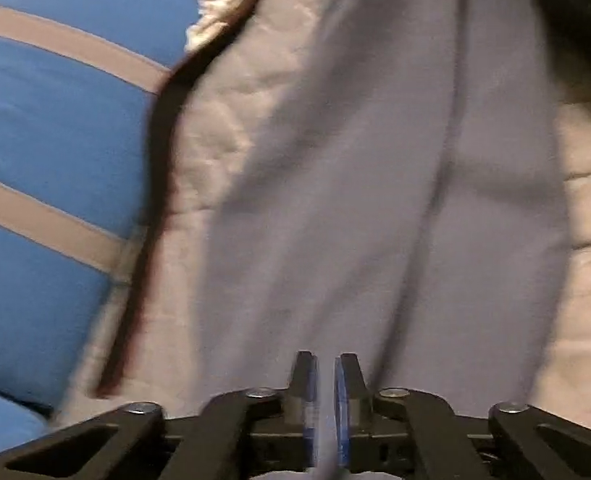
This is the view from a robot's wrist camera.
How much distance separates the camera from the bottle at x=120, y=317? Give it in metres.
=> The camera can't see the bottle from here.
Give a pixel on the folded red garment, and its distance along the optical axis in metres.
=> I don't see a folded red garment.
